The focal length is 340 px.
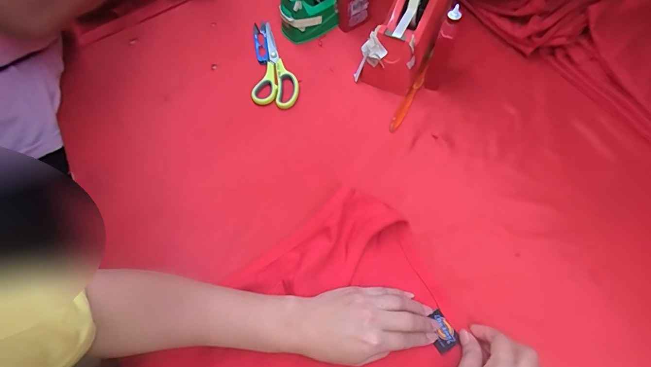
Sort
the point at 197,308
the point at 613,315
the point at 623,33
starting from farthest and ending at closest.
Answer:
the point at 623,33, the point at 613,315, the point at 197,308

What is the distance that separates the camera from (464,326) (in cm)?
37.4

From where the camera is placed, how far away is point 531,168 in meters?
0.460

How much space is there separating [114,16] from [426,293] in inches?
27.48

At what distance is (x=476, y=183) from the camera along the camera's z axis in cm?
45.3

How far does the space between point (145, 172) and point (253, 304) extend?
27.8cm

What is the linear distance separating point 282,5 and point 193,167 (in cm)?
29.3

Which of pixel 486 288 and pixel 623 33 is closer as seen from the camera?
pixel 486 288

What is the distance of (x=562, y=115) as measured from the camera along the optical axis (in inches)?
19.48

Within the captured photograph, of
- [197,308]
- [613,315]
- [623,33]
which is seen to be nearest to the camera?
[197,308]

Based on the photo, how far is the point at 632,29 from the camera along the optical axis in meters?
0.471

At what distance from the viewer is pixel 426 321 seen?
365 millimetres

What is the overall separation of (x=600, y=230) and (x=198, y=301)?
469 mm

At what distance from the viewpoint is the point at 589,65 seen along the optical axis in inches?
19.81

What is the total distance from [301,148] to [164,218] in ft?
0.689

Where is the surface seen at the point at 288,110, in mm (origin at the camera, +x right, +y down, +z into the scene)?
(-56, -112, 520)

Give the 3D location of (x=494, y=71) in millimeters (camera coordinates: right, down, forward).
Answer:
(265, -175, 535)

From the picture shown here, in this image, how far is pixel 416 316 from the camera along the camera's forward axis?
359mm

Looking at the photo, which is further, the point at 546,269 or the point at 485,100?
the point at 485,100

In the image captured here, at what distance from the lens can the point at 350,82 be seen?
1.778ft

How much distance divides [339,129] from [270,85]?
136mm

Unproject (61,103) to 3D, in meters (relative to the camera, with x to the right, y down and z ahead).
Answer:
(-0.417, -0.126, 0.539)
